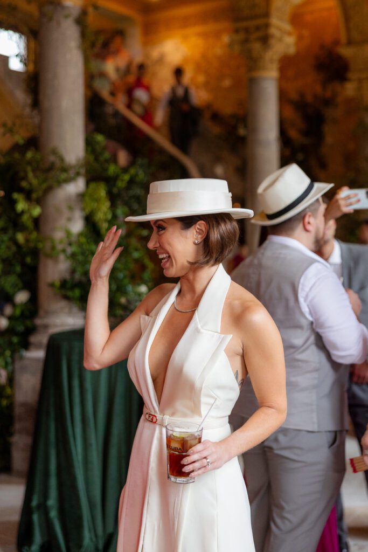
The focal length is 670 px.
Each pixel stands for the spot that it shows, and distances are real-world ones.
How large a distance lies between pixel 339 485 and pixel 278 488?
0.30 meters

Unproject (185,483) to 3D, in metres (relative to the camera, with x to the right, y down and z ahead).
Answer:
(0.00, 0.53, 1.70)

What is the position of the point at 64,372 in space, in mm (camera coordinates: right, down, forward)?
(-656, 530, 3664)

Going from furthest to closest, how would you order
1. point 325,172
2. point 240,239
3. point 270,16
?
point 325,172 > point 270,16 > point 240,239

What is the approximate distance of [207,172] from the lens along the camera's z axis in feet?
37.9

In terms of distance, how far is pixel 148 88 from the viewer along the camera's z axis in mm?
11859

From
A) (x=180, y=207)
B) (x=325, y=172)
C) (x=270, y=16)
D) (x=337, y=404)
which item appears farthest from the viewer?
(x=325, y=172)

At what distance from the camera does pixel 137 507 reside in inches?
75.2

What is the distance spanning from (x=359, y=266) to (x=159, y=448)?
180 centimetres

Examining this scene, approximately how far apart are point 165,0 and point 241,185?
4.19 m

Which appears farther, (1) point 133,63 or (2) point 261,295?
(1) point 133,63

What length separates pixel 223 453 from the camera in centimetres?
170

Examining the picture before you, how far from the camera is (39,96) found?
5227 millimetres

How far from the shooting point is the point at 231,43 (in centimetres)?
794

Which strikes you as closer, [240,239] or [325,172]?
[240,239]

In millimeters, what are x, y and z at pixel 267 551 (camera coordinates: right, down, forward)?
(320, 1055, 2547)

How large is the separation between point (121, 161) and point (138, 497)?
742 cm

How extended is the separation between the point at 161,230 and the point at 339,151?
10.0m

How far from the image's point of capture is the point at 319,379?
2574 mm

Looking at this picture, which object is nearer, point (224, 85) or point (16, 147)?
point (16, 147)

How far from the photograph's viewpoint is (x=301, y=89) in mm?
11695

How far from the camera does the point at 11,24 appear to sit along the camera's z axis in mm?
5516

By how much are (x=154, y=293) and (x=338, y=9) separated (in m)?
7.72
